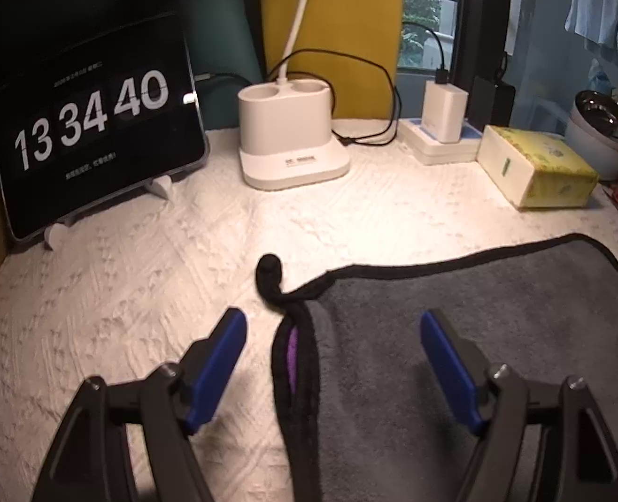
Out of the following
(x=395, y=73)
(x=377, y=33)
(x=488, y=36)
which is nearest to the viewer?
(x=377, y=33)

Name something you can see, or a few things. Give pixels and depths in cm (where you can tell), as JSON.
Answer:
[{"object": "white textured table cover", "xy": [121, 292], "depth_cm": 17.0}, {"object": "tablet clock", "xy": [94, 123]}, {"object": "grey towel", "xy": [482, 339], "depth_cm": 13.0}]

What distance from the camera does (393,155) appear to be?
283 mm

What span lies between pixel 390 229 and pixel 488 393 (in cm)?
15.4

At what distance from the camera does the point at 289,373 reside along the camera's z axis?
132 millimetres

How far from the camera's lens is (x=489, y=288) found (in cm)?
15.3

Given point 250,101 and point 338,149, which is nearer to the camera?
point 250,101

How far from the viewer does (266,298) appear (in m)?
0.165

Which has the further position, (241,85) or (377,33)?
(241,85)

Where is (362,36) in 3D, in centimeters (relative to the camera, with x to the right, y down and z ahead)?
(4.8, -20.9, 22.0)

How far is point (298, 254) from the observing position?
0.192 meters

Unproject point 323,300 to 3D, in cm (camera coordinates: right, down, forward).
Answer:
(0.7, 2.6, 15.0)

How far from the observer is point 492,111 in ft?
0.810

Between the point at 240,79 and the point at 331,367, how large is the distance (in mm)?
286

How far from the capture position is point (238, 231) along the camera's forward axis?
0.686 feet

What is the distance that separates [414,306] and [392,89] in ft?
0.778

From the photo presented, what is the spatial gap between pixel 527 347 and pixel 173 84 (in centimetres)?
35.4

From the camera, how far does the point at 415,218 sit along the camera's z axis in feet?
0.699
